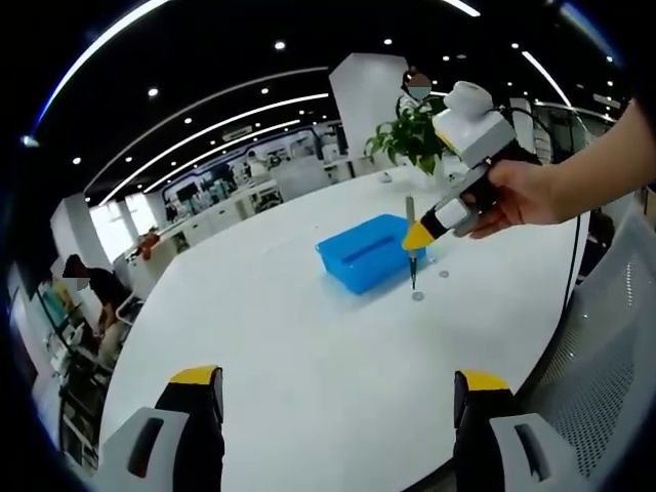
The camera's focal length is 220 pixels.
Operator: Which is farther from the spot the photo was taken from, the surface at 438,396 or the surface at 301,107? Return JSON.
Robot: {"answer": "surface at 301,107"}
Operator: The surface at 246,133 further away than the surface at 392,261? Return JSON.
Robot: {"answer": true}
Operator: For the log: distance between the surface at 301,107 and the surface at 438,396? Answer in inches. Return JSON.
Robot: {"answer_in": 219.0}
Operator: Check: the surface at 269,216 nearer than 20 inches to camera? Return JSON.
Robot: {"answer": false}
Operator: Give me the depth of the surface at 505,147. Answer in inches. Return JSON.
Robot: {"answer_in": 5.2}
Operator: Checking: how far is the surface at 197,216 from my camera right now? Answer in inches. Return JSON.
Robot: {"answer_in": 87.5}
